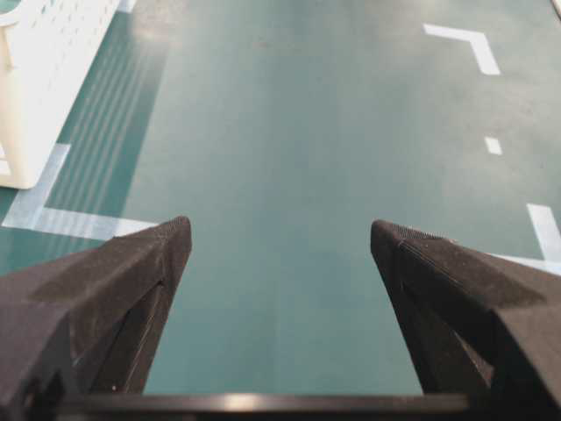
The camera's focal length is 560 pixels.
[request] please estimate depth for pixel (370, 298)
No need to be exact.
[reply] Looks like 13 inches.
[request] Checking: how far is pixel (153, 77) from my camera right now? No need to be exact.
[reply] Maybe 17 inches.
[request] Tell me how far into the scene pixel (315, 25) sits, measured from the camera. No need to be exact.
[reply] Close to 20 inches.
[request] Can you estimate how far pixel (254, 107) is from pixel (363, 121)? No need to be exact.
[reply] Around 3 inches.
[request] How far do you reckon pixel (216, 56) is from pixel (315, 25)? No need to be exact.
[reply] Somewhere around 4 inches.
